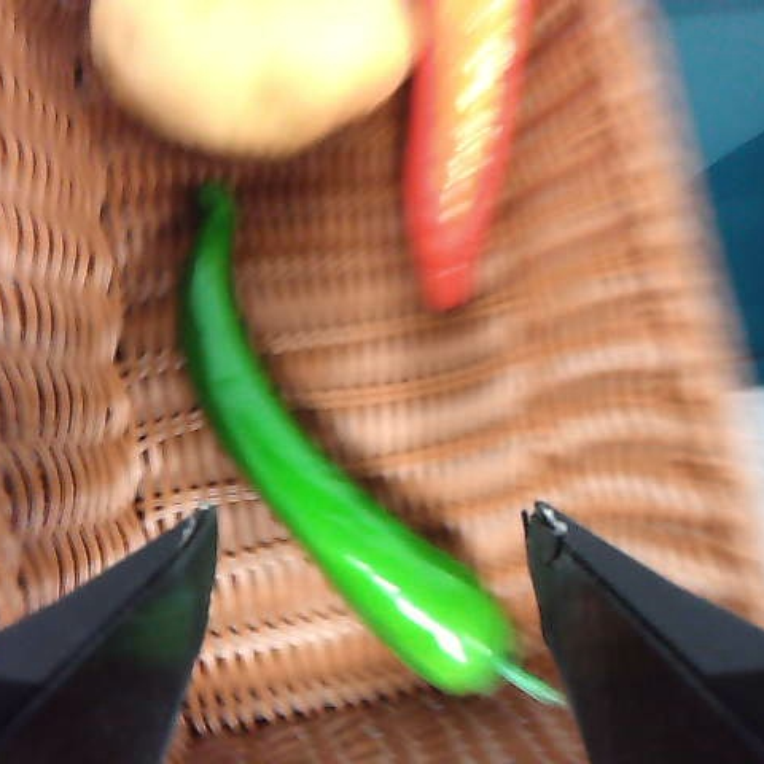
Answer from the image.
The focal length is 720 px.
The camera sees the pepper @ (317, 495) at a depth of 7.8 inches.
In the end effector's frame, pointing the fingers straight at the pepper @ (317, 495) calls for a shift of 0.6 inches to the left and 1.0 inches down.
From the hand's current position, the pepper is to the left.
